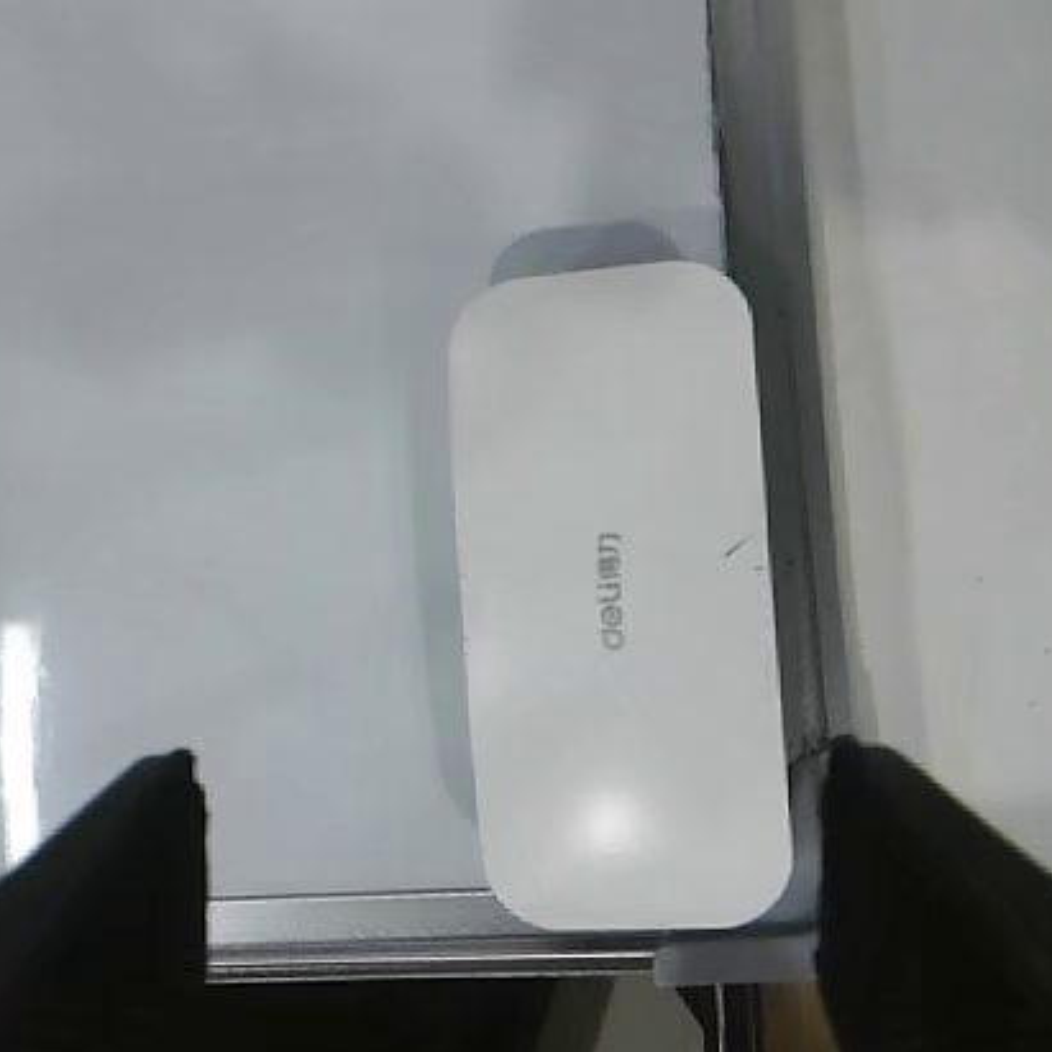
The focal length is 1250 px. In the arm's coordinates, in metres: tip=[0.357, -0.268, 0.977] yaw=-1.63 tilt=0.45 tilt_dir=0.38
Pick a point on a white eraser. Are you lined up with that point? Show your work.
White eraser: at (620, 638)
Spot straight below the gripper: (621, 679)
Offset right in the picture ≈ 0.000 m
Offset up in the picture ≈ 0.008 m
Picture right, in the arm's axes = (cos(yaw), sin(yaw)) = (cos(-1.63), sin(-1.63)) = (-0.059, -0.998)
Picture up, in the arm's axes = (-sin(yaw), cos(yaw)) = (0.998, -0.059)
Move = offset right · picture right + offset up · picture up = 0.000 · (-0.059, -0.998) + 0.008 · (0.998, -0.059) = (0.008, 0.000) m
New position = tip + move = (0.357, -0.268) + (0.008, 0.000) = (0.365, -0.268) m
Distance to move = √(0.008² + 0.000²) = 0.008 m
Lined up (within 0.02 m)? 0.008 < 0.02, so yes
